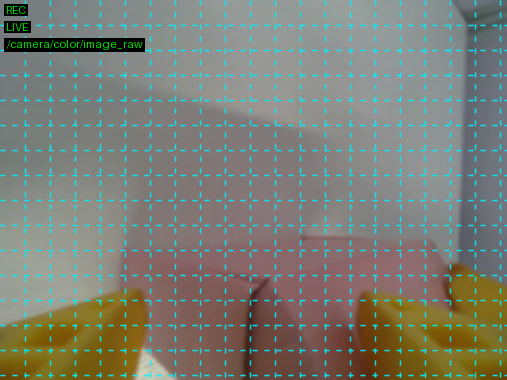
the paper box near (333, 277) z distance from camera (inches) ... 4.2
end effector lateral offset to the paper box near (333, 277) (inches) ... right by 1.0
